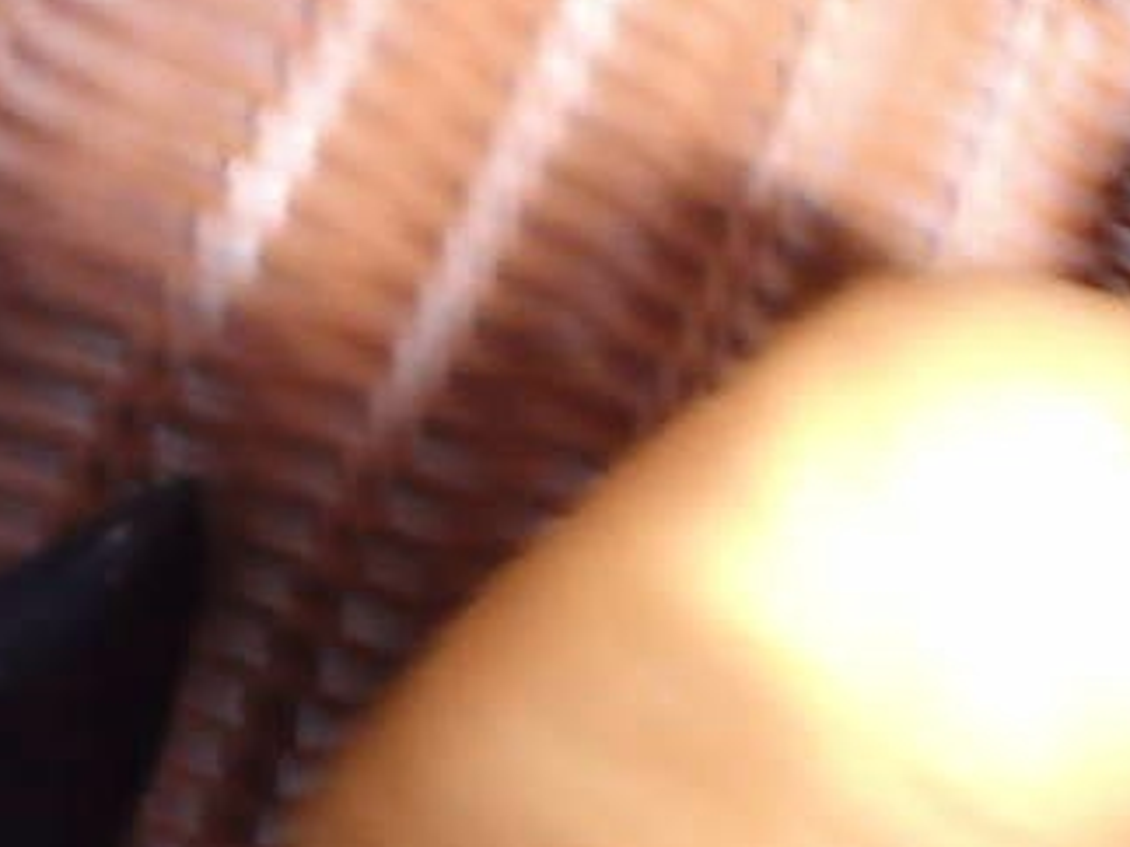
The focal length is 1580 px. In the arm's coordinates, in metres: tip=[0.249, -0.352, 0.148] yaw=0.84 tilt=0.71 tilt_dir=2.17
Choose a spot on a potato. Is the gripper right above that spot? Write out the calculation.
Potato: at (904, 761)
Going straight down, the gripper lands at: (718, 523)
Error right in the image: about 0.002 m
Error up in the image: about -0.019 m
Image right, in the arm's axes = (cos(yaw), sin(yaw)) = (cos(0.84), sin(0.84)) = (0.667, 0.745)
Image up, in the arm's axes = (-sin(yaw), cos(yaw)) = (-0.745, 0.667)
Move = error right * image right + error up * image up = 0.002 * (0.667, 0.745) + (-0.019) * (-0.745, 0.667) = (0.015, -0.011) m
Goal = tip + move = (0.249, -0.352) + (0.015, -0.011) = (0.264, -0.363) m
Length of the move = sqrt(0.015^2 + (-0.011)^2) = 0.019 m
Lined up (within 0.02 m)? 0.019 < 0.02, so yes
